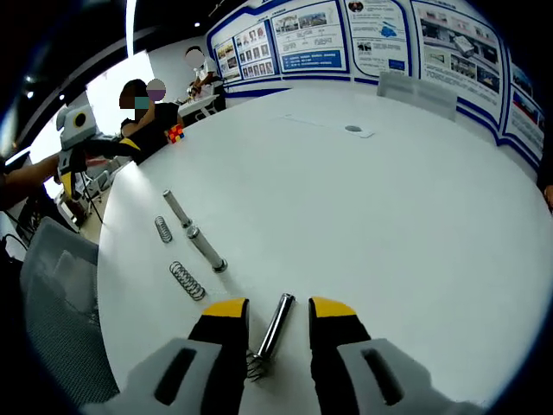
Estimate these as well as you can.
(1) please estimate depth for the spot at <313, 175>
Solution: 25.5 centimetres
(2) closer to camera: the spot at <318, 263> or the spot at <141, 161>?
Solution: the spot at <318, 263>
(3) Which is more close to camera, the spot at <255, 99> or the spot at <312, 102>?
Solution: the spot at <312, 102>
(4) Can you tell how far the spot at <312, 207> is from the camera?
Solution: 21.0 centimetres
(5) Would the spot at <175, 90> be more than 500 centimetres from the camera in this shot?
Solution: no
